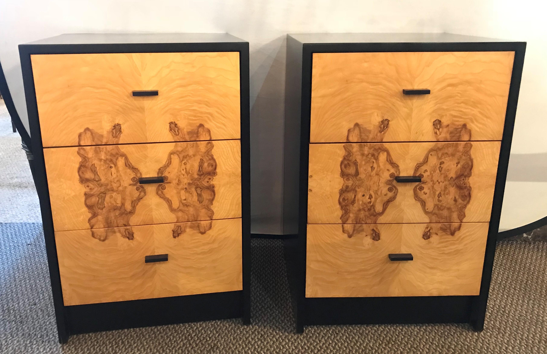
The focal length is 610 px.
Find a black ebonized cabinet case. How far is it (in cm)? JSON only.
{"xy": [141, 176], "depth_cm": 129.3}
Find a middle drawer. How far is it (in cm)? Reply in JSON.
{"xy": [139, 203], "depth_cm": 131.1}
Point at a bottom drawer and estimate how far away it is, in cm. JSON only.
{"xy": [153, 279], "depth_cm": 137.1}
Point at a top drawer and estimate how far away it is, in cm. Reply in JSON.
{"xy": [134, 116], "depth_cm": 125.8}
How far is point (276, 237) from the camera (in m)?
1.813
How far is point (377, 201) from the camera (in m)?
1.330
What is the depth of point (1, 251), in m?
1.751
